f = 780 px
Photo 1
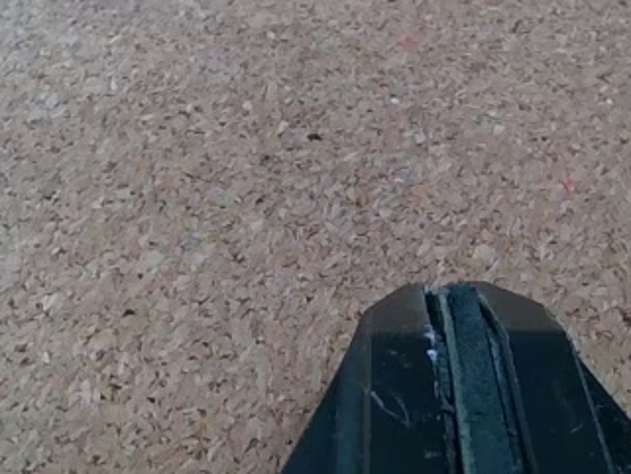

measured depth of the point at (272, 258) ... 12.0 cm
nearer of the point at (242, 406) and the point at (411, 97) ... the point at (242, 406)
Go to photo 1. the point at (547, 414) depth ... 6.6 cm
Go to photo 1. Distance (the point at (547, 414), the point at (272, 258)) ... 6.1 cm
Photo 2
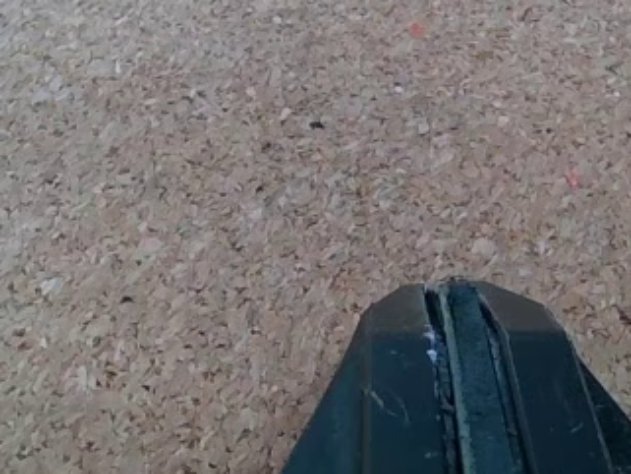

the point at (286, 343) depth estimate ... 11.0 cm
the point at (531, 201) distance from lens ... 11.9 cm
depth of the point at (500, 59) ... 13.8 cm
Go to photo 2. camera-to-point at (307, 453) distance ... 7.4 cm
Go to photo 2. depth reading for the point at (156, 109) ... 14.0 cm
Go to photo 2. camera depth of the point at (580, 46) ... 13.8 cm
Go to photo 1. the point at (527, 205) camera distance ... 12.1 cm
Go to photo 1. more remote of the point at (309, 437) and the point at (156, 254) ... the point at (156, 254)
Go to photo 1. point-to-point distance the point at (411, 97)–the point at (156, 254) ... 5.3 cm
